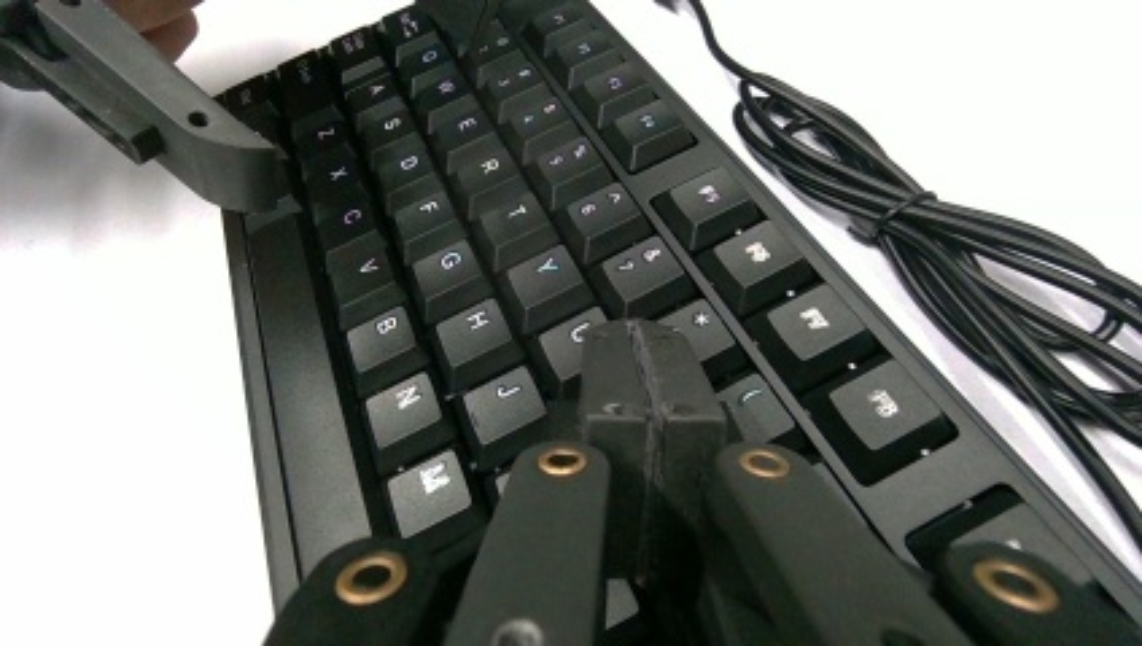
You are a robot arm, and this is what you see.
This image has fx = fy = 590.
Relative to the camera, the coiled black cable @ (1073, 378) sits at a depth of 11.0 cm.
